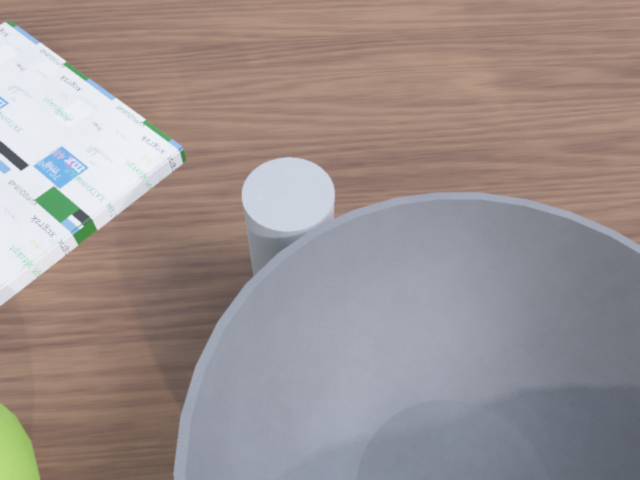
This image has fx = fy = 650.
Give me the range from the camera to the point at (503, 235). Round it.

0.23 meters.

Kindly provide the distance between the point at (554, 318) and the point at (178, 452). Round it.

0.14 meters.

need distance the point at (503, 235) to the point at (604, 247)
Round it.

0.03 meters.

